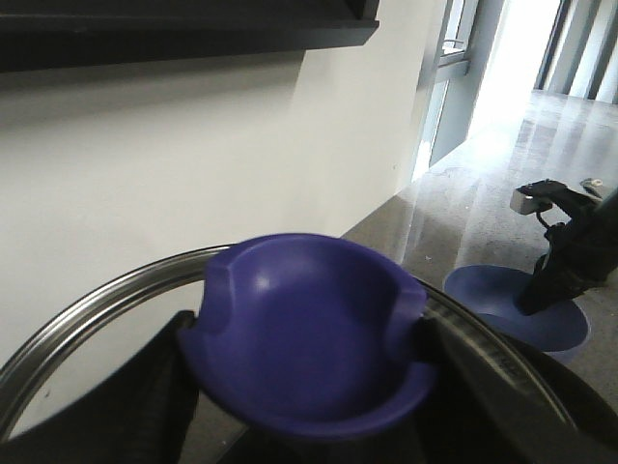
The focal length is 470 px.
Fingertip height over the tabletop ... 0.27 metres
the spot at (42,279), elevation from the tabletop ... 0.16 metres
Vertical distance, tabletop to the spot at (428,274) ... 0.00 metres
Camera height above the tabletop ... 0.35 metres
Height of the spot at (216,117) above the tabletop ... 0.24 metres
